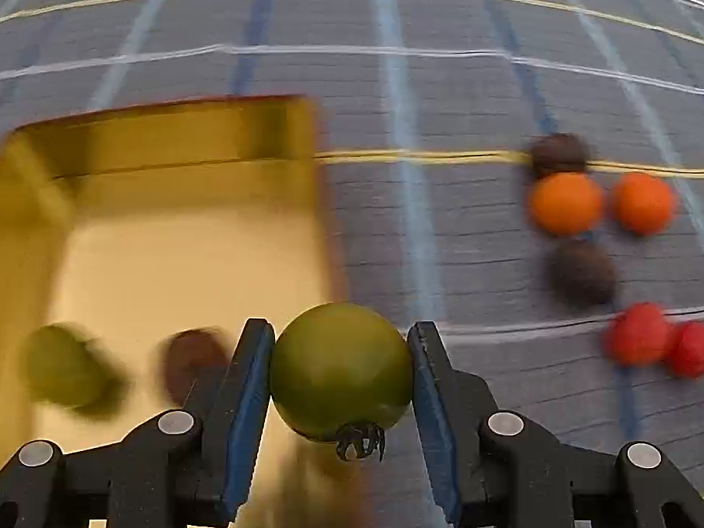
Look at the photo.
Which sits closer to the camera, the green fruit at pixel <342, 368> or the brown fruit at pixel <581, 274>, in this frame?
the green fruit

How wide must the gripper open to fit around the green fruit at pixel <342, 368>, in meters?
roughly 0.035 meters

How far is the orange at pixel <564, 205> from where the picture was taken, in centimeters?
roughly 22.7 centimeters

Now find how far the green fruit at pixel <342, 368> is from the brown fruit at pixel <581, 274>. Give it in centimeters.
roughly 15.3 centimeters

